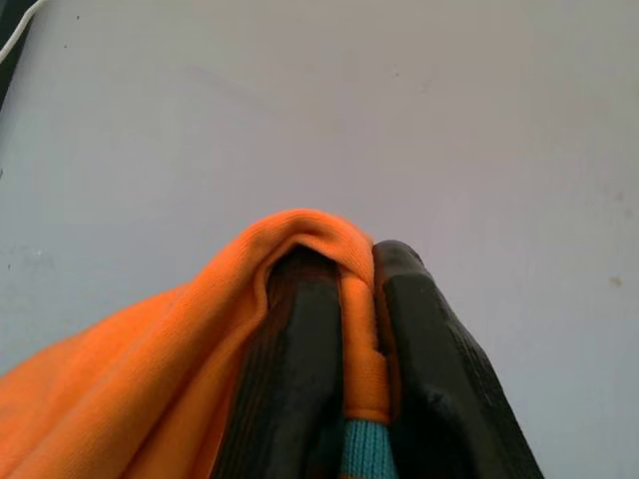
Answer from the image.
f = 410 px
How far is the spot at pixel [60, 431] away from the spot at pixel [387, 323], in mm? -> 59 mm
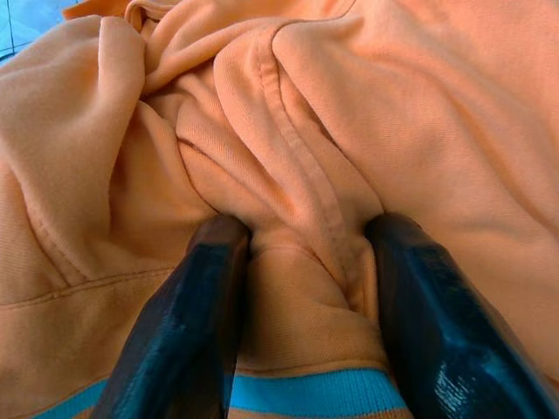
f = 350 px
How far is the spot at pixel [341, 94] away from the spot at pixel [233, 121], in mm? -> 28 mm
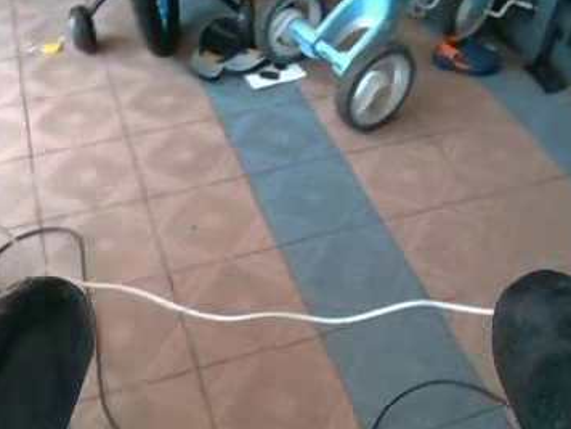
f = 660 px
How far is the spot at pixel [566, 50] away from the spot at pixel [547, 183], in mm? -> 352 mm
